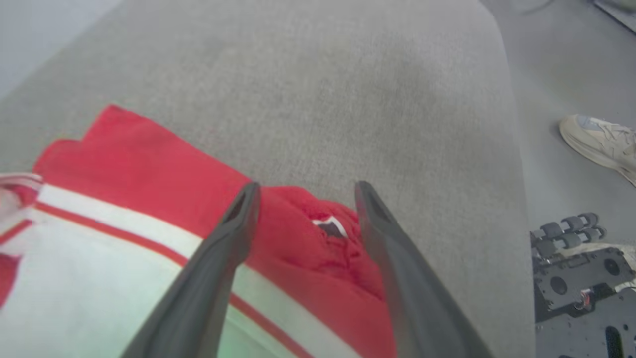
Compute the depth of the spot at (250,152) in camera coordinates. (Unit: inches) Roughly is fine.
7 in
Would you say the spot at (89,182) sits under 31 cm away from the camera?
yes
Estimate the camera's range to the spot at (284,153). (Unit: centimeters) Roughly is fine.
17 cm
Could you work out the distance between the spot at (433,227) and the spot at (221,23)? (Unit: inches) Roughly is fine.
11 in
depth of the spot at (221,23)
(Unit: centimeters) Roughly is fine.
24 cm
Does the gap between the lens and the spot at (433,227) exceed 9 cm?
yes
